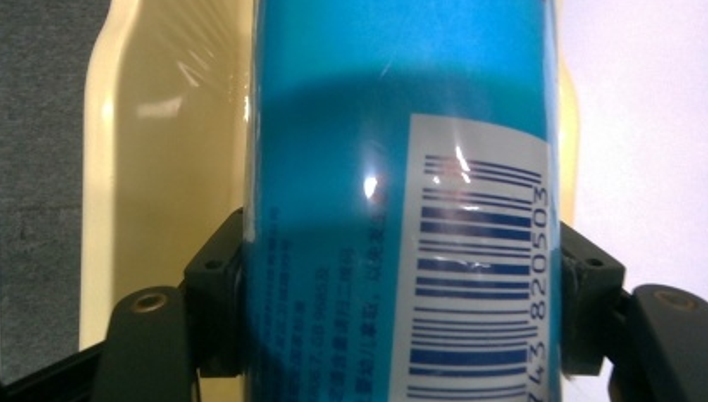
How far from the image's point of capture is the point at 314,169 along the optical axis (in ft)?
0.198

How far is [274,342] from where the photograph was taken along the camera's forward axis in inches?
2.47

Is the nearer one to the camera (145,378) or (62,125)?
(145,378)

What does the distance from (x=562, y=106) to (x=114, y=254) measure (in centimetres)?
31.9

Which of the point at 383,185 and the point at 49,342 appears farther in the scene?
the point at 49,342

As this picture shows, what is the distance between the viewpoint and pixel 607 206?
31.3 centimetres

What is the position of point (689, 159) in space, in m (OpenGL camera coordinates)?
(0.287, 0.035, -0.321)

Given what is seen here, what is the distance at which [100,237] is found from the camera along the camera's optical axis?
11.8cm

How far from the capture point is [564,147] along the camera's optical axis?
0.996 feet

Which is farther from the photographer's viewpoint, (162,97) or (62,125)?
(62,125)

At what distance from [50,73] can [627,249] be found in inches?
46.86

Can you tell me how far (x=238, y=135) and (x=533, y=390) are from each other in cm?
24.6

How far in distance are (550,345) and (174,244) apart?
0.516ft

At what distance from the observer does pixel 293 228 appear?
0.061 metres

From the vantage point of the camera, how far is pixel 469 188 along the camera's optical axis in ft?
0.193

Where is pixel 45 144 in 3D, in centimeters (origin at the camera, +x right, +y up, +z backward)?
(-76.4, 14.1, -90.3)

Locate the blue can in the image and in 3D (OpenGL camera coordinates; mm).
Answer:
[398,209], at (7, -1, -57)

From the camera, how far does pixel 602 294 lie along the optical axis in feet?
0.237
